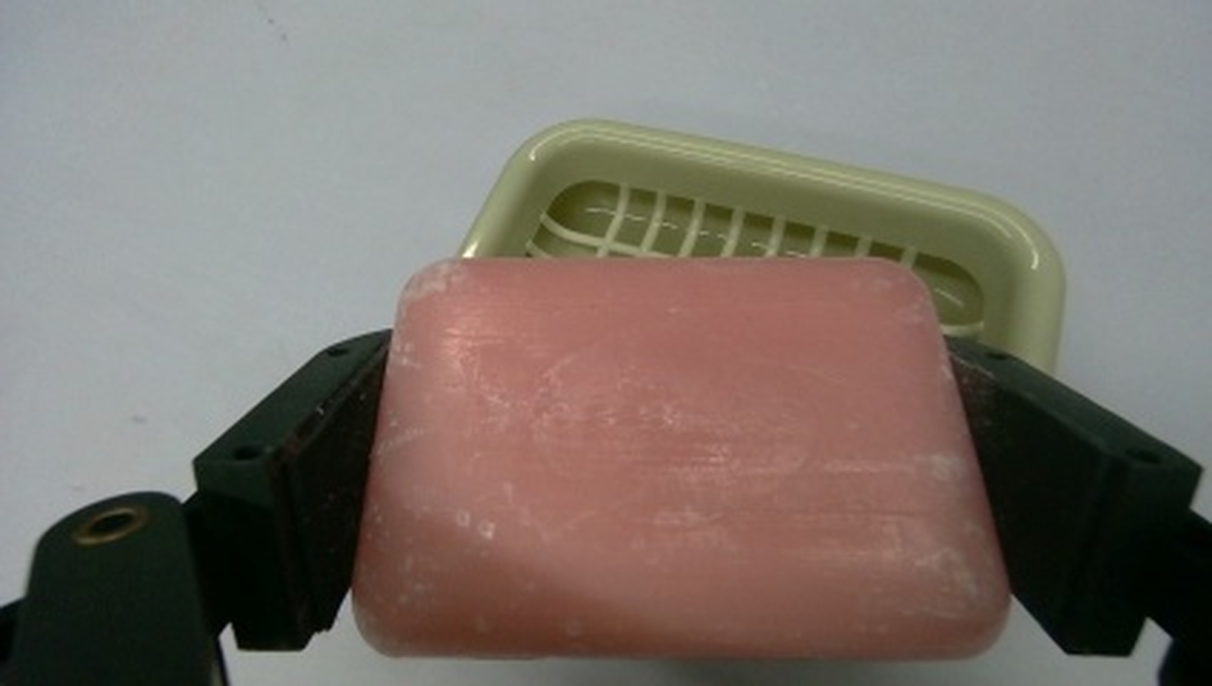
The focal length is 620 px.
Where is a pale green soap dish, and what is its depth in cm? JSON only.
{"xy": [798, 201], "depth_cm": 14.1}
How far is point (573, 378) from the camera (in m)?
0.078
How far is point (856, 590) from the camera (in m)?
0.066
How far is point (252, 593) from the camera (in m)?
0.065
